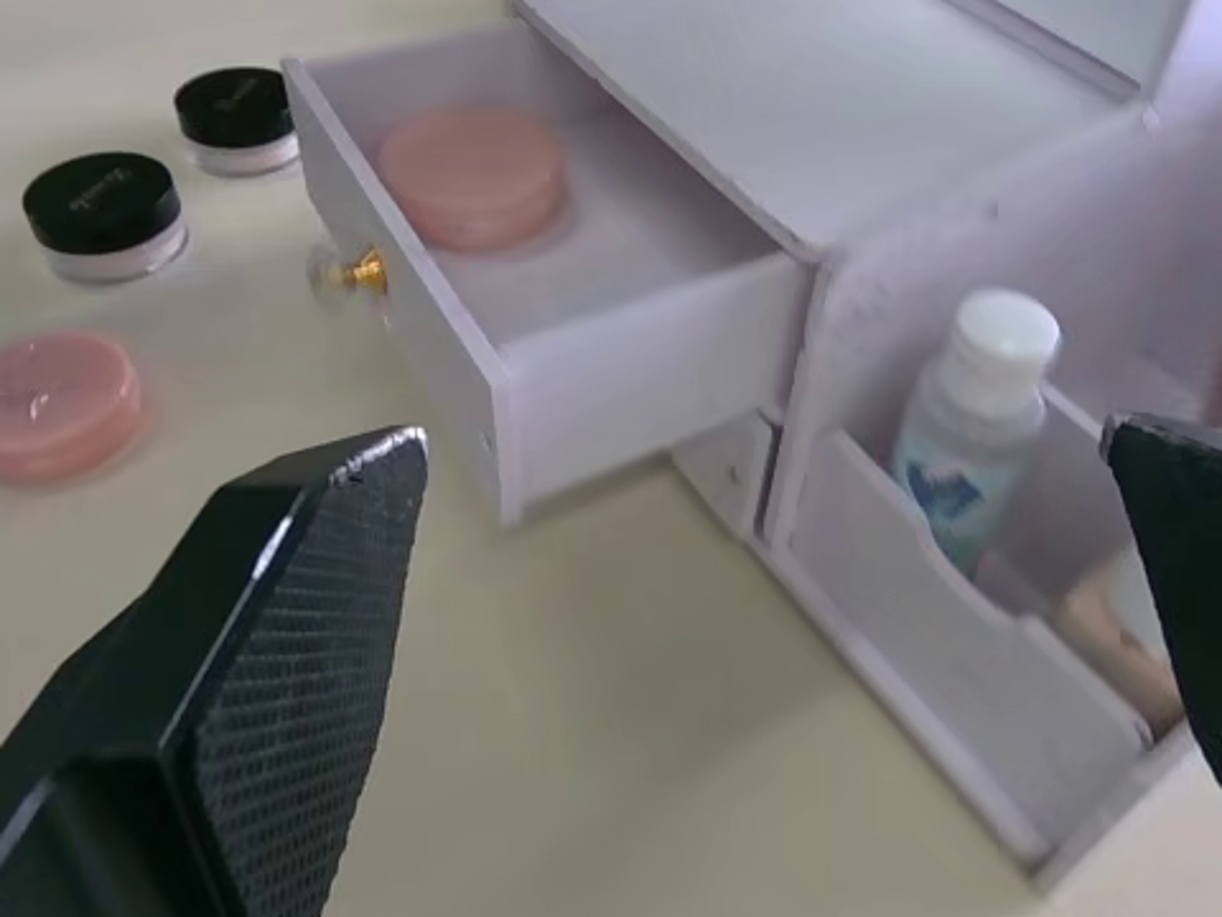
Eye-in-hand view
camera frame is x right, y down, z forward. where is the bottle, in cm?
6.7, 1.0, 22.4

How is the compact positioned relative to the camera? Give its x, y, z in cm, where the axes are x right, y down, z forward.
-19.3, -11.5, 43.2

